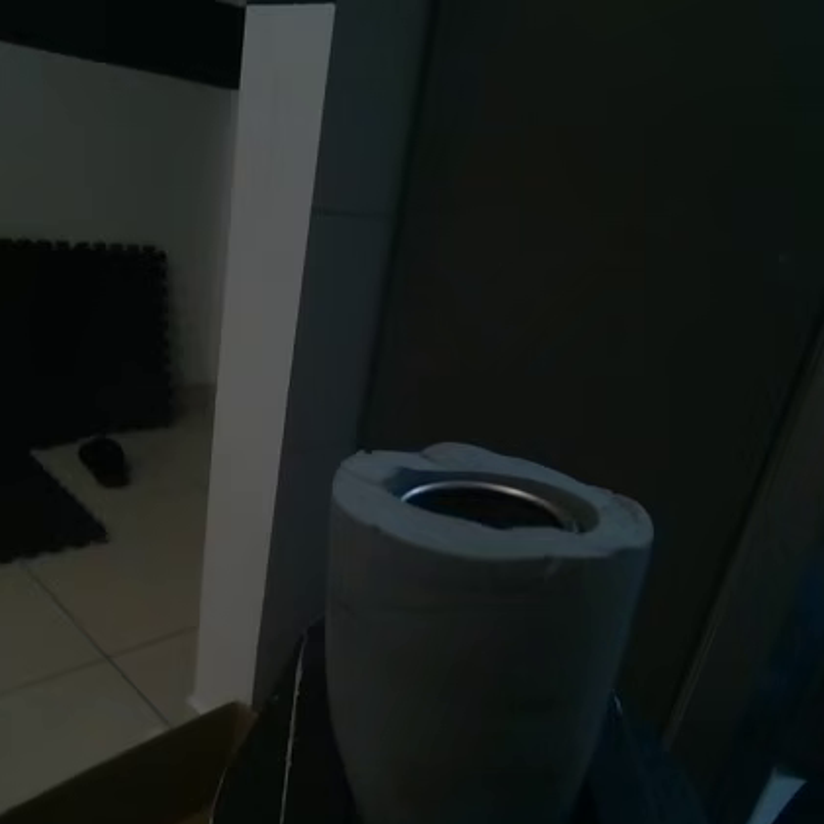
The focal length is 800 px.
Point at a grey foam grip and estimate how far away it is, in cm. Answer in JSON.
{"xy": [476, 637], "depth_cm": 5.9}
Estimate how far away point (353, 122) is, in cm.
80.0
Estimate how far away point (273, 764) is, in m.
0.066
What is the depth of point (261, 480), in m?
0.909
